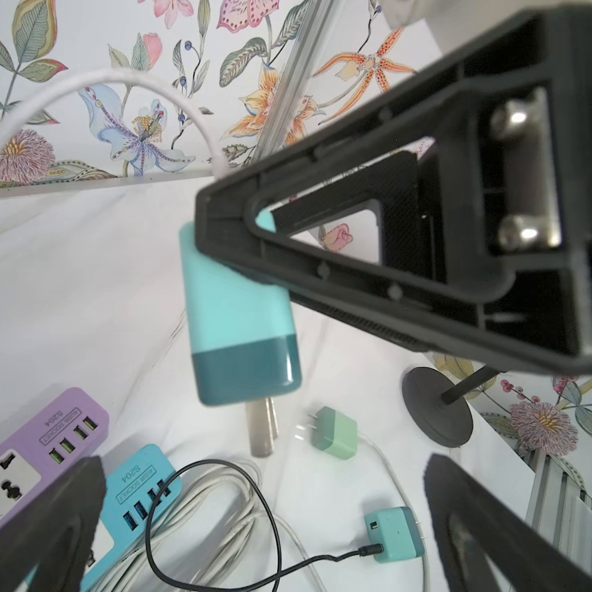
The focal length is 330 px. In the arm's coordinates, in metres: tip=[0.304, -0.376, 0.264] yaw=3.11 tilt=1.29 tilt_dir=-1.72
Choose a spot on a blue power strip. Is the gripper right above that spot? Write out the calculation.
Blue power strip: pixel (140, 487)
Going straight down, the gripper lands at: (141, 584)
Gap right in the image ≈ -0.019 m
Gap up in the image ≈ 0.054 m
Image right, in the arm's axes = (cos(yaw), sin(yaw)) = (cos(3.11), sin(3.11)) = (-1.000, 0.032)
Image up, in the arm's axes = (-sin(yaw), cos(yaw)) = (-0.032, -1.000)
Move = gap right × image right + gap up × image up = -0.019 × (-1.000, 0.032) + 0.054 × (-0.032, -1.000) = (0.017, -0.055) m
Goal = tip + move = (0.304, -0.376) + (0.017, -0.055) = (0.321, -0.431) m
Length of the move = √(0.017² + (-0.055)²) = 0.058 m
Lined up (within 0.02 m)? 0.058 ≥ 0.02, so no
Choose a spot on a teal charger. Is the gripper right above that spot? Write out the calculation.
Teal charger: pixel (237, 318)
Going straight down, the gripper lands at: (141, 584)
Gap right in the image ≈ -0.023 m, ignoring height (the point only appears right of the landing spot because of the viewpoint)
Gap up in the image ≈ 0.020 m
Image right, in the arm's axes = (cos(yaw), sin(yaw)) = (cos(3.11), sin(3.11)) = (-1.000, 0.032)
Image up, in the arm's axes = (-sin(yaw), cos(yaw)) = (-0.032, -1.000)
Move = gap right × image right + gap up × image up = -0.023 × (-1.000, 0.032) + 0.020 × (-0.032, -1.000) = (0.022, -0.021) m
Goal = tip + move = (0.304, -0.376) + (0.022, -0.021) = (0.326, -0.397) m
Length of the move = √(0.022² + (-0.021)²) = 0.030 m
Lined up (within 0.02 m)? 0.030 ≥ 0.02, so no
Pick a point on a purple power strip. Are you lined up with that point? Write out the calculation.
Purple power strip: pixel (1, 472)
Going straight down, the gripper lands at: (141, 584)
Gap right in the image ≈ -0.118 m
Gap up in the image ≈ 0.052 m
Image right, in the arm's axes = (cos(yaw), sin(yaw)) = (cos(3.11), sin(3.11)) = (-1.000, 0.032)
Image up, in the arm's axes = (-sin(yaw), cos(yaw)) = (-0.032, -1.000)
Move = gap right × image right + gap up × image up = -0.118 × (-1.000, 0.032) + 0.052 × (-0.032, -1.000) = (0.116, -0.056) m
Goal = tip + move = (0.304, -0.376) + (0.116, -0.056) = (0.420, -0.432) m
Length of the move = √(0.116² + (-0.056)²) = 0.129 m
Lined up (within 0.02 m)? 0.129 ≥ 0.02, so no
